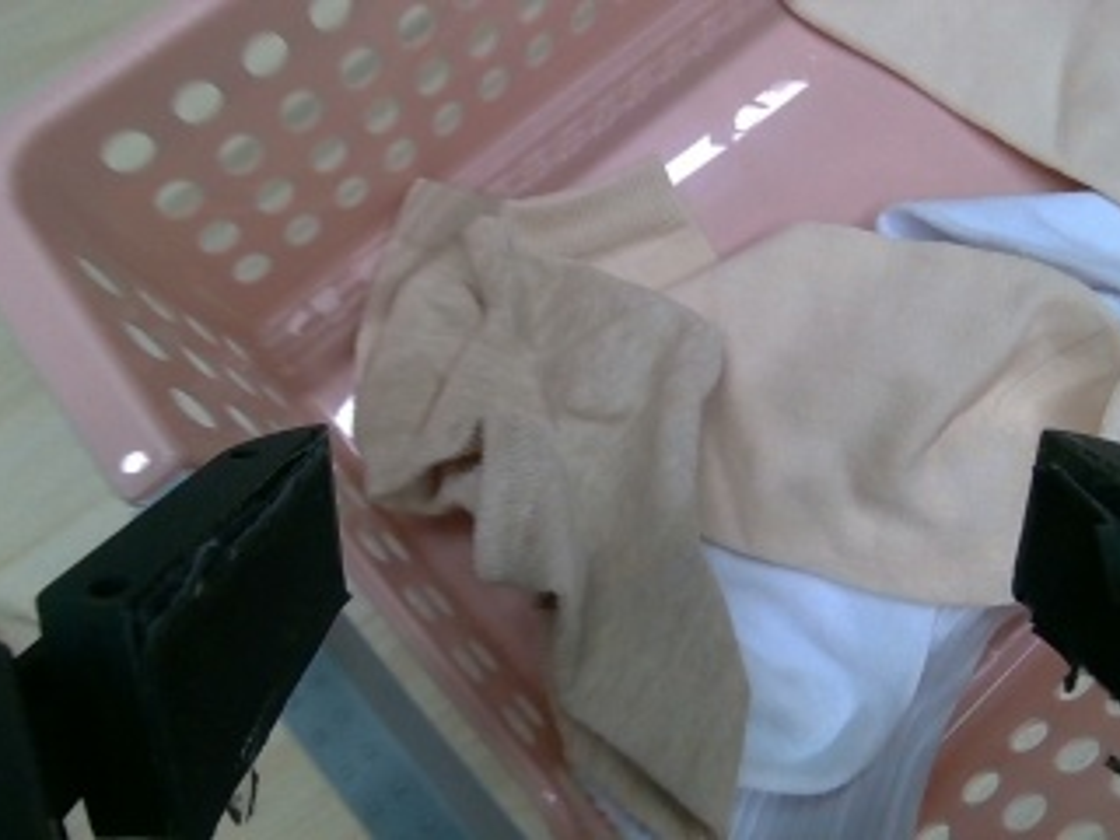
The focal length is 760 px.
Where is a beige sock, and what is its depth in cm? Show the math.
Pixel: (915, 351)
Opposite edges: (854, 583), (921, 247)
Size in the image = sqrt((921 - 854)**2 + (583 - 247)**2) = 343 px
True size ~ 7.9 cm
Depth = focal length * true size / size in the image = 760 * 7.9 / 343 = 17.5 cm
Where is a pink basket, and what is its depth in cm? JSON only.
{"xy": [183, 190], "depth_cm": 14.9}
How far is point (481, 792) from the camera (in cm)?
10.9
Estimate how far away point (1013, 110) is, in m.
0.209
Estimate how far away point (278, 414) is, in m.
0.166
